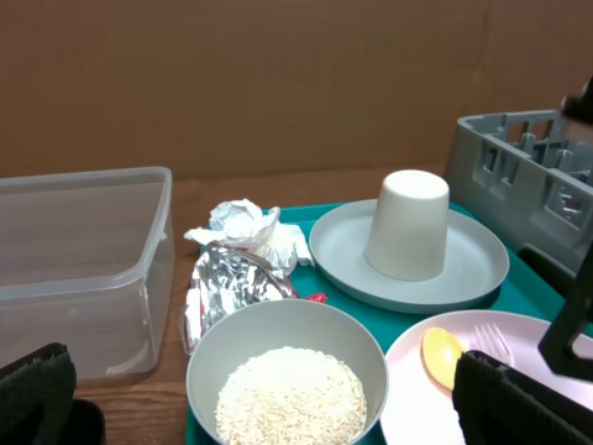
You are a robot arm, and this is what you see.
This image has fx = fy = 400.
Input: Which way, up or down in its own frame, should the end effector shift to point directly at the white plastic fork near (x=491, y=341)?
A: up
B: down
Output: B: down
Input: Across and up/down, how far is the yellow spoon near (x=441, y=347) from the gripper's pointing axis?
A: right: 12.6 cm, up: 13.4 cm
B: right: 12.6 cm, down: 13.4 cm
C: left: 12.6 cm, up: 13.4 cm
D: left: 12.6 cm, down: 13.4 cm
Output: B: right: 12.6 cm, down: 13.4 cm
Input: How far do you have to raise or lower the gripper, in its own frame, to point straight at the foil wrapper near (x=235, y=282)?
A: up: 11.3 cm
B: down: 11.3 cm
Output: B: down: 11.3 cm
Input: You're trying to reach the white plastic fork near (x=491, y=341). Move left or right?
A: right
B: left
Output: A: right
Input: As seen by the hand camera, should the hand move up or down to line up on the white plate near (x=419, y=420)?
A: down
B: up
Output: A: down
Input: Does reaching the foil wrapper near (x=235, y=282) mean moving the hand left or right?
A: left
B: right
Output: A: left
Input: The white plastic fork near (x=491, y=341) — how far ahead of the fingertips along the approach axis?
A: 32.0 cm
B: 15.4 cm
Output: B: 15.4 cm
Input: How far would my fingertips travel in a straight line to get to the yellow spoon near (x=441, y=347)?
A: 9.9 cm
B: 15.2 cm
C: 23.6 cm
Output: C: 23.6 cm
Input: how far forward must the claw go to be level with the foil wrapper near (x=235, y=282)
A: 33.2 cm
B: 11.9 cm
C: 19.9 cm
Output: C: 19.9 cm
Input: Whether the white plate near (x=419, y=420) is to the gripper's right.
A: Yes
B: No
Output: A: Yes
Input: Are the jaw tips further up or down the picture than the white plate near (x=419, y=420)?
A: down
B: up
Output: B: up
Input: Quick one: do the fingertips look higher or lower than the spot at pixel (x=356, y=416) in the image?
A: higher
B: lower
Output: A: higher
